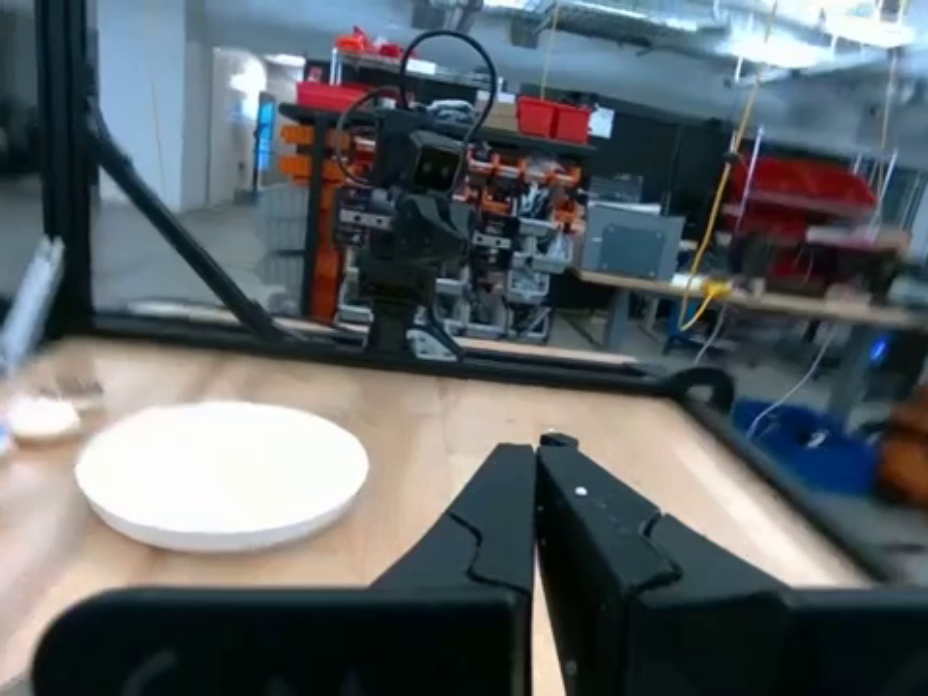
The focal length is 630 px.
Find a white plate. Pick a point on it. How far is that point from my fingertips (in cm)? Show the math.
Where the fingertips would meet: pixel (531, 458), depth ~ 10.9 cm
White plate: pixel (221, 474), depth ~ 44.7 cm
Forward = object depth - fingertip depth = 44.7 - 10.9 = 33.8 cm
Right of the fingertips ~ -18.9 cm
Down from the fingertips ~ 7.0 cm
Total distance = sqrt(forward**2 + right**2 + down**2) = sqrt(33.8**2 + (-18.9)**2 + 7.0**2) = 39.4 cm
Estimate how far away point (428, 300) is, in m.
0.73
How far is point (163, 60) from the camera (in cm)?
416.2
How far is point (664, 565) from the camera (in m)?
0.06
